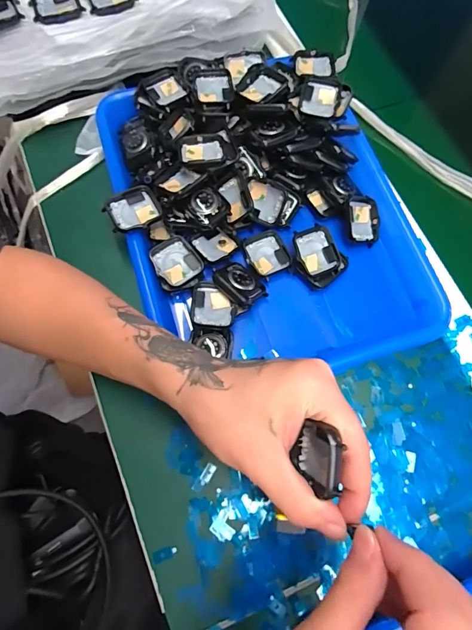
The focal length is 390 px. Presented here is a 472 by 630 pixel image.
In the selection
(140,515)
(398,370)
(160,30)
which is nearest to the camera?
(140,515)

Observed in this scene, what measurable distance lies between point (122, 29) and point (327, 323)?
0.334 m

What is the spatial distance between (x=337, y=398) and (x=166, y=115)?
32.4 centimetres

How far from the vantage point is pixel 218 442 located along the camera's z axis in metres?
0.216

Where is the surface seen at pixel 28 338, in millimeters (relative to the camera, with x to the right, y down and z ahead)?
(-161, 18, 301)

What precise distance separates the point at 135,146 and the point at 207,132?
73 millimetres

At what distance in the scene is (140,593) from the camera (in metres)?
0.361

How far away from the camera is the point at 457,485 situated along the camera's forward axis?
1.030 feet

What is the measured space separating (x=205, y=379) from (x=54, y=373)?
2.953 ft

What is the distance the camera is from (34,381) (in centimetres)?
97.3

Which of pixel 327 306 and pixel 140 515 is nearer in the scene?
pixel 140 515

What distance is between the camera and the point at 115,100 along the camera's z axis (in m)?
0.396

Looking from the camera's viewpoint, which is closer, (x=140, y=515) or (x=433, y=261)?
(x=140, y=515)

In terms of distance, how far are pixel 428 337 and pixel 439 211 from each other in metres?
0.194

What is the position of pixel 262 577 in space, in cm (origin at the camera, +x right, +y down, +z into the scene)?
(2.0, 19.6, 29.0)

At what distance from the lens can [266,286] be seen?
0.353 metres

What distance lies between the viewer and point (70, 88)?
1.314 feet

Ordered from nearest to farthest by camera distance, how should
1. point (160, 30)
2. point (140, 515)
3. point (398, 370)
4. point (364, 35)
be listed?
point (140, 515), point (398, 370), point (160, 30), point (364, 35)

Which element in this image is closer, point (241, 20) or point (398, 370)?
point (398, 370)

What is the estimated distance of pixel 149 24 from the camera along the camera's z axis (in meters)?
0.369

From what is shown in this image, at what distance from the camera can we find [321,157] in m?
0.372

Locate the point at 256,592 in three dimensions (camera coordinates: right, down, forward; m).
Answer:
(0.015, 0.204, 0.287)

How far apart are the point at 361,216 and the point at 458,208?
0.446ft
